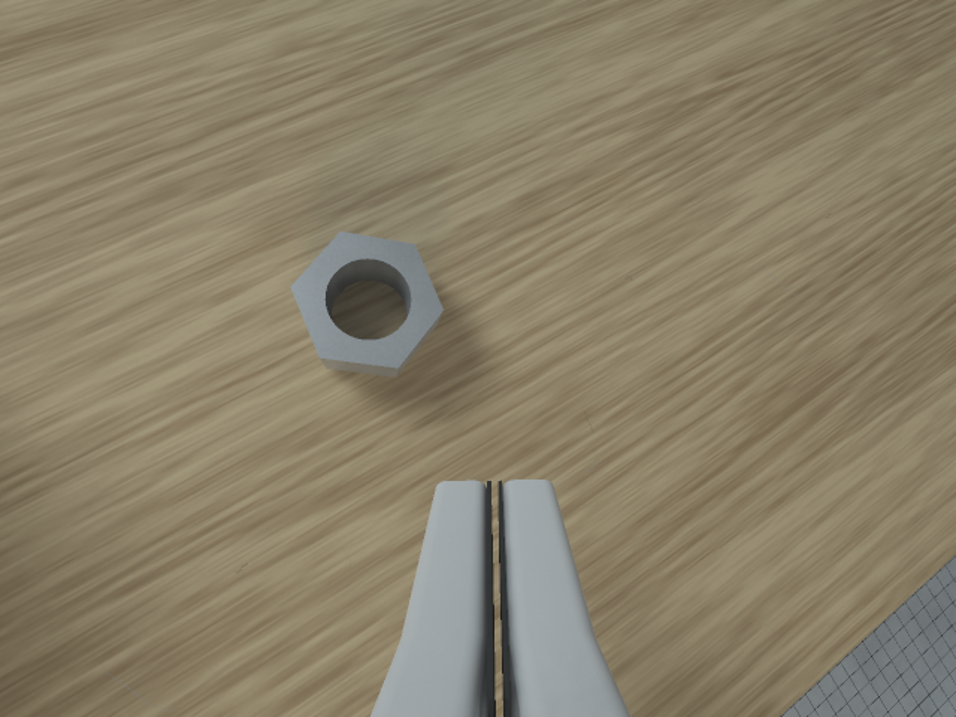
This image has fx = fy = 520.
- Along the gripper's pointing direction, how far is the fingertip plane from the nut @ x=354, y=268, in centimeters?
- 6.2 cm
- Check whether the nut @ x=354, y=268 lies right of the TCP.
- no
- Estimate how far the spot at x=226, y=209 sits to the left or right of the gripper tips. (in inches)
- left by 2.8 in
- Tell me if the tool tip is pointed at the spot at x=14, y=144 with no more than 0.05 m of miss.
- no
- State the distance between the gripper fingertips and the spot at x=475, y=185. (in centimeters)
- 10.5 cm
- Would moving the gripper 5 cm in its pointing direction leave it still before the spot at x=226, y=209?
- yes
